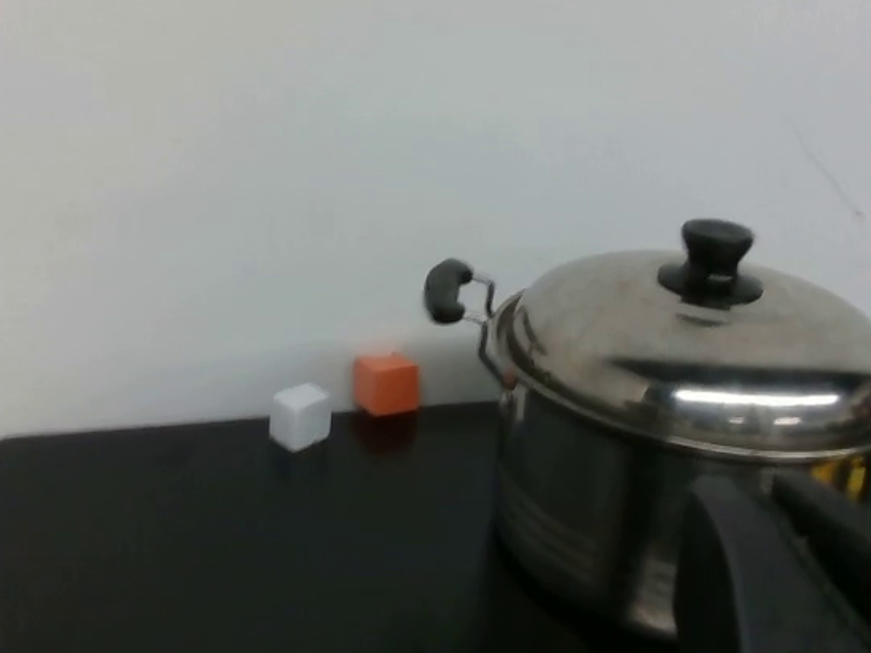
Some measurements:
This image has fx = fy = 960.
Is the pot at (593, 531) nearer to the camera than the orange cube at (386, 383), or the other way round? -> The pot.
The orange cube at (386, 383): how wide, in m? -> 0.049 meters.
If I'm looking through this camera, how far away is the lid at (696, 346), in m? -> 0.458 meters.
